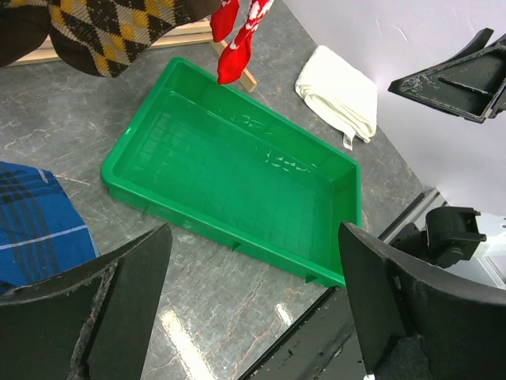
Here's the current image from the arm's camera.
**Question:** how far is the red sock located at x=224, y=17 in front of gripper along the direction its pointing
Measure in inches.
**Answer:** 10.6 inches from the fingertips.

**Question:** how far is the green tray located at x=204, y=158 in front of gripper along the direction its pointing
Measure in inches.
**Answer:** 10.3 inches from the fingertips.

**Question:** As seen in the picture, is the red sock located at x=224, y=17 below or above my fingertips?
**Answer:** In the picture, the red sock located at x=224, y=17 is above the fingertips.

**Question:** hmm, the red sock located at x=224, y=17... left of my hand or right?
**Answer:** Confirmed: left.

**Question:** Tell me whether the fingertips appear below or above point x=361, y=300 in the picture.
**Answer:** The fingertips appear above point x=361, y=300 in the picture.

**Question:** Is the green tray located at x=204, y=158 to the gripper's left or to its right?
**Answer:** It's left for the green tray located at x=204, y=158.

